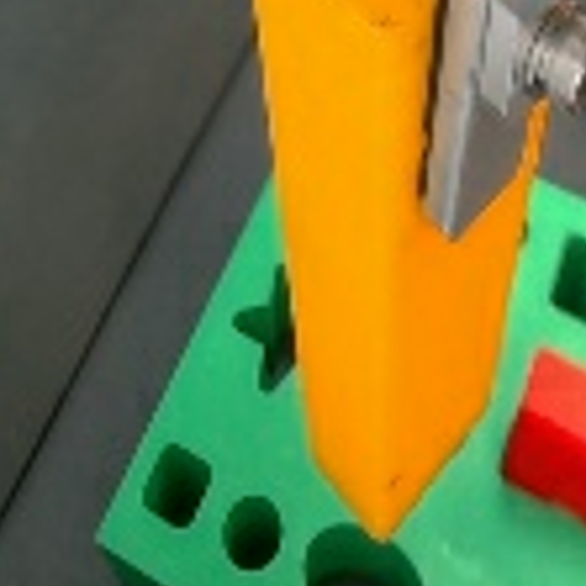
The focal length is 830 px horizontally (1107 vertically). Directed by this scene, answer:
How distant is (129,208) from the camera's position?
491mm

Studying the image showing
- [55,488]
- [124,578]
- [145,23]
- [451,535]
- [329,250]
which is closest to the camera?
[329,250]

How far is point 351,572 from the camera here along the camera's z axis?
1.345 ft

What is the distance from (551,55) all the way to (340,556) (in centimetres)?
31.3

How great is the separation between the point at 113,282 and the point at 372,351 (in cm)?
33.3

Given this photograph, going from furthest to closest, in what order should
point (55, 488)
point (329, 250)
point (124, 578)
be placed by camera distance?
1. point (55, 488)
2. point (124, 578)
3. point (329, 250)

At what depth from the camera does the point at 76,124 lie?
18.57 inches

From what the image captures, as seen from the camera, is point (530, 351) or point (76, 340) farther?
point (76, 340)

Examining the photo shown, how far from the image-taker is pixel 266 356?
44.4cm

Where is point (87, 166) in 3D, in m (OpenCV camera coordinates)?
(-0.117, -0.054, 0.475)

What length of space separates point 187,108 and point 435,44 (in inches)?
16.40

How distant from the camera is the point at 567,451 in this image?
1.099ft

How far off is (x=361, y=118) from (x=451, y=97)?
1.5 centimetres

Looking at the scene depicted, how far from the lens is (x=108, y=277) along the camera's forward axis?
479mm

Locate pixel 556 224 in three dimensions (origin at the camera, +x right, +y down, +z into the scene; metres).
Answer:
(0.139, -0.027, 0.429)

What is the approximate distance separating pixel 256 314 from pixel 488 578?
15.0 centimetres

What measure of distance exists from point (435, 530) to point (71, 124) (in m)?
0.262

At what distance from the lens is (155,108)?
0.506 metres

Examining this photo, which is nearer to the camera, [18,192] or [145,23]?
[18,192]

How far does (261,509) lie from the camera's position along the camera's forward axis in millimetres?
388

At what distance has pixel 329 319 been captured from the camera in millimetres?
181

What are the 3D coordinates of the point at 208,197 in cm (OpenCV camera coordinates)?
(-5.1, -4.4, 51.1)

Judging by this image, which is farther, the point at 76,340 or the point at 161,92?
the point at 161,92
